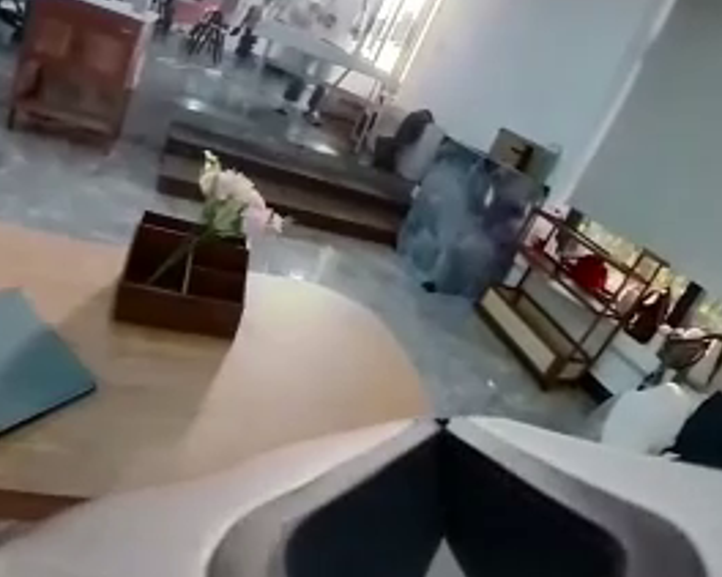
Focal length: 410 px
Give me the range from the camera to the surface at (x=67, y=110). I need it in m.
Approximately 1.88m.
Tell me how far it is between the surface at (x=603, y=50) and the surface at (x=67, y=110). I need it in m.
Around 3.02m.
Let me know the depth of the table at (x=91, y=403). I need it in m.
Estimated at 0.47m.
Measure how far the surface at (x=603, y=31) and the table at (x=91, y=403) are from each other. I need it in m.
Approximately 2.75m.
